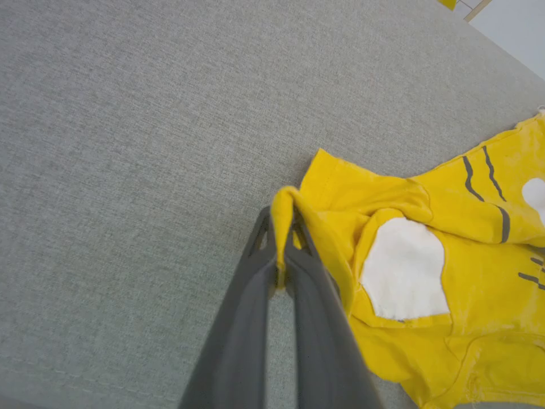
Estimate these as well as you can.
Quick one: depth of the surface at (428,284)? 17.1 cm
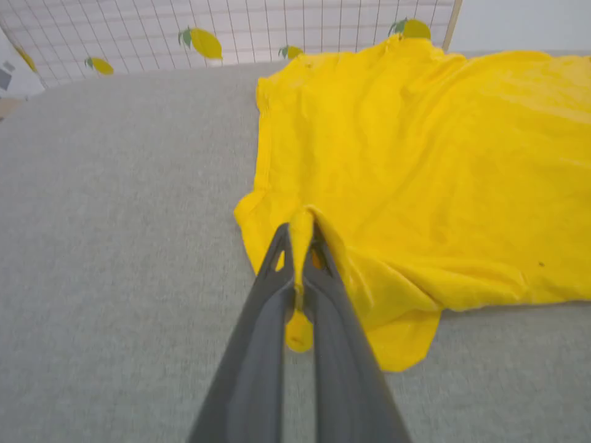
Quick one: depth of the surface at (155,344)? 17.8 cm
